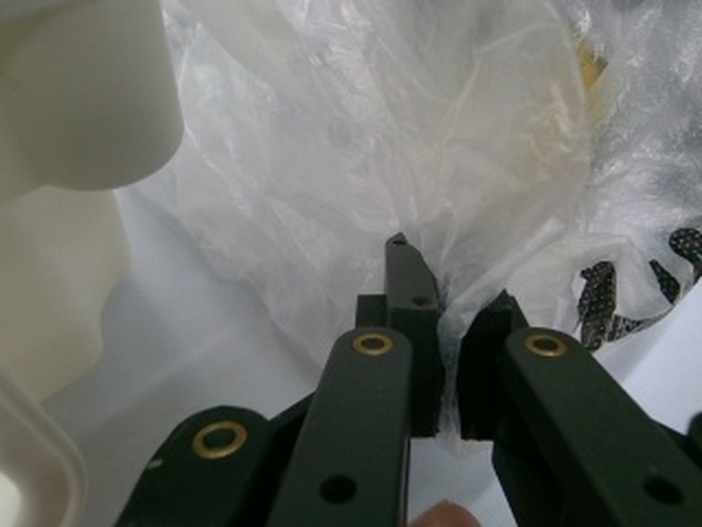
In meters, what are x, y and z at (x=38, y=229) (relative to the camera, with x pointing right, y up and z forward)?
(-0.041, 0.004, 0.065)

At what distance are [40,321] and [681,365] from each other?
141mm

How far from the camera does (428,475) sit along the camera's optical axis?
0.088m

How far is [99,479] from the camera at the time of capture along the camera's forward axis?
0.090m

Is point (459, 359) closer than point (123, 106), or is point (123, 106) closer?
point (123, 106)

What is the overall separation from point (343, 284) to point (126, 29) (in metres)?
0.063

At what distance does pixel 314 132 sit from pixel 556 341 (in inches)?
3.08

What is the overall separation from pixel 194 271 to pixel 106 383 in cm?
2.9

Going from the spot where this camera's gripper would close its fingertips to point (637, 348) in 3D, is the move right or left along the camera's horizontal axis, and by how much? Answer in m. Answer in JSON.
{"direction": "right", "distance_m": 0.058}

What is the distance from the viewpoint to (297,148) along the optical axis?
4.64 inches

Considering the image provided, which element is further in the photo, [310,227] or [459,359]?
[310,227]

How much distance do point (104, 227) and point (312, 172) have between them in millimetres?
46

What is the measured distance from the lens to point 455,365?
76 millimetres

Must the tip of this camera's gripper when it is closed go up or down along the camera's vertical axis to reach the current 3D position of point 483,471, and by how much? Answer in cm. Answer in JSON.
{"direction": "down", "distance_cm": 3.2}

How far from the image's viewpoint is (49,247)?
0.069 meters

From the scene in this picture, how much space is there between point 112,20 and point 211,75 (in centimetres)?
9.5

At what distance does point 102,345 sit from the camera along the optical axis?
0.102 m

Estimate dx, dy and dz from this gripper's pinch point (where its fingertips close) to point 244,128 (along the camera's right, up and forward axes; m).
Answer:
(-0.044, 0.041, 0.009)

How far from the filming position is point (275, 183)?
0.368ft

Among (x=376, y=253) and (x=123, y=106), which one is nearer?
(x=123, y=106)

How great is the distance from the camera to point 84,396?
0.319 feet

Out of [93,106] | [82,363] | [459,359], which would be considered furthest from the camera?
[82,363]

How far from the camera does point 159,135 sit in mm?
53

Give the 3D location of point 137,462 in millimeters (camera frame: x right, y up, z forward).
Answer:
(-40, -38, 92)

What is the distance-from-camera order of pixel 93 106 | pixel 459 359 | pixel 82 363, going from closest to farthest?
1. pixel 93 106
2. pixel 459 359
3. pixel 82 363

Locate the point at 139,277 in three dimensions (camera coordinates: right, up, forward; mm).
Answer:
(-48, -3, 111)

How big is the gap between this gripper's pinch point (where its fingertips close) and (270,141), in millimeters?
53
